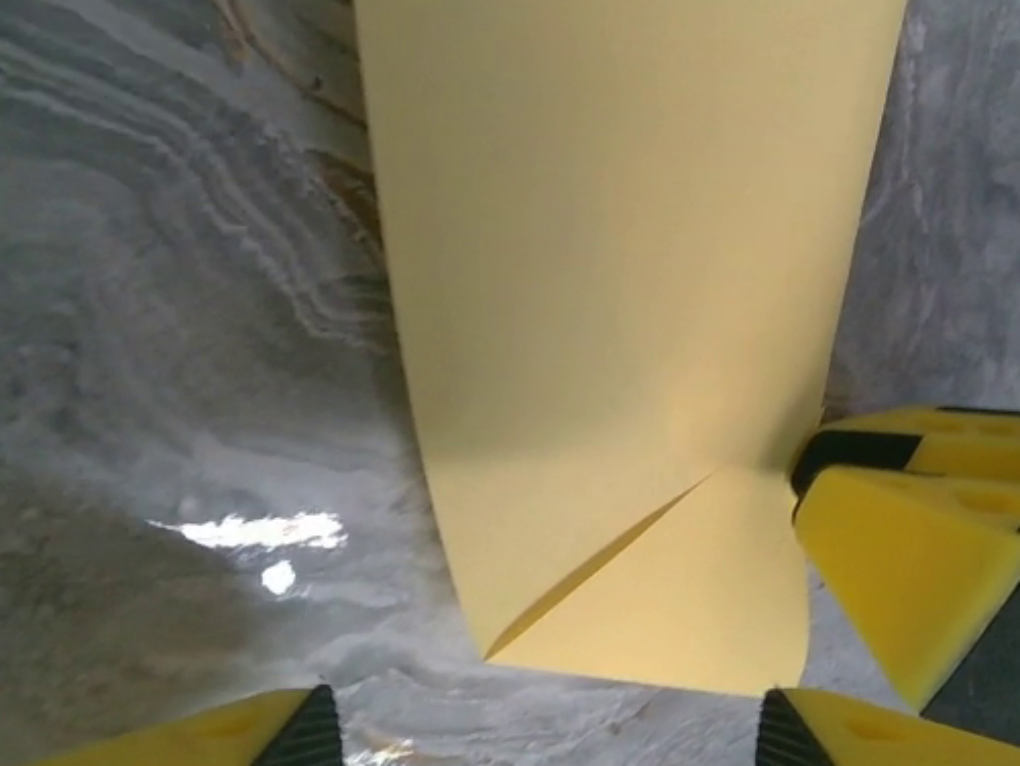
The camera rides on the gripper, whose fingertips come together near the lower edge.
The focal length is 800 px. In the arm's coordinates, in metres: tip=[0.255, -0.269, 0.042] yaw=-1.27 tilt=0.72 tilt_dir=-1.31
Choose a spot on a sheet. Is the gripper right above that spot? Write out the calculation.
Sheet: at (628, 247)
Spot straight below the gripper: (409, 608)
Gap right in the image ≈ 0.039 m
Gap up in the image ≈ 0.045 m
Image right, in the arm's axes = (cos(yaw), sin(yaw)) = (cos(-1.27), sin(-1.27)) = (0.296, -0.955)
Image up, in the arm's axes = (-sin(yaw), cos(yaw)) = (0.955, 0.296)
Move = gap right × image right + gap up × image up = 0.039 × (0.296, -0.955) + 0.045 × (0.955, 0.296) = (0.055, -0.024) m
Goal = tip + move = (0.255, -0.269) + (0.055, -0.024) = (0.310, -0.293) m
Distance to move = √(0.055² + (-0.024)²) = 0.060 m
Lined up (within 0.02 m)? 0.060 ≥ 0.02, so no
